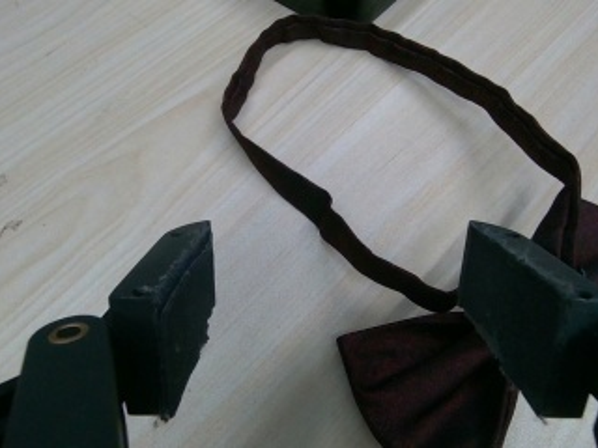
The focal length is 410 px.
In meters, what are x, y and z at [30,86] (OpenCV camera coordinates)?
(-0.139, -0.071, 0.208)

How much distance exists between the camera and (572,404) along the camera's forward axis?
69 mm

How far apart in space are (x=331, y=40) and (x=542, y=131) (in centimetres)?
10.9

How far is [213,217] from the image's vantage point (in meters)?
0.169

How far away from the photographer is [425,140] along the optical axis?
17.8 cm

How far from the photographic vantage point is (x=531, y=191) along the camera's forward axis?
6.48 inches

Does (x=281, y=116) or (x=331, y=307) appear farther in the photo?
(x=281, y=116)

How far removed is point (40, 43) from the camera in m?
0.222

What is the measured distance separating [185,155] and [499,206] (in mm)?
136

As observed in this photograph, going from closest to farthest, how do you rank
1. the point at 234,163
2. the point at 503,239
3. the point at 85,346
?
1. the point at 85,346
2. the point at 503,239
3. the point at 234,163

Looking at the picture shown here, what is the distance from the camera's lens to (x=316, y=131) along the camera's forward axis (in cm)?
18.4

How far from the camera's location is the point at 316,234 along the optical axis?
16.2cm

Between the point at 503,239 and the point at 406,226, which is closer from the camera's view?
the point at 503,239

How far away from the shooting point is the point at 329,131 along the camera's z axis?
7.24 inches

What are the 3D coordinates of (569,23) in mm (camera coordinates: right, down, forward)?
(138, -103, 204)

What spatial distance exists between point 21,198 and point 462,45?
0.221m

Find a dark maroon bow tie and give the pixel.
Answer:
[430,374]

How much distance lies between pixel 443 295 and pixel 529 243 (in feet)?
0.220
